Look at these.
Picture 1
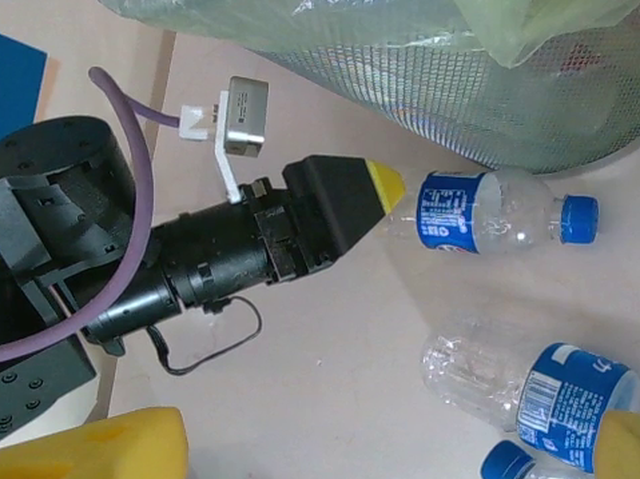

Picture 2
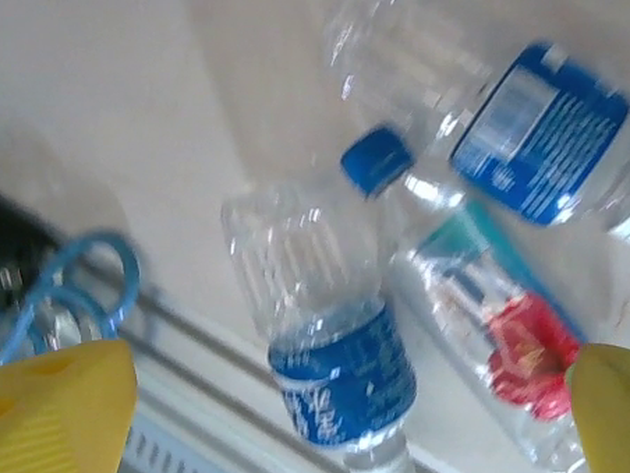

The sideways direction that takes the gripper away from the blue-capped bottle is left.
